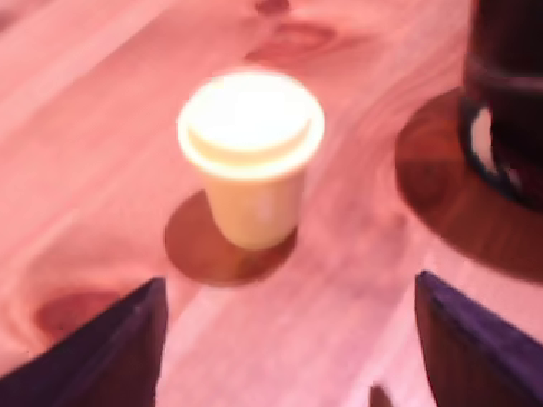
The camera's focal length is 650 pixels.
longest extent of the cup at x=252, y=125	4.5cm.
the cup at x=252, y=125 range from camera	15.3cm.
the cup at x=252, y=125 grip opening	3.1cm.
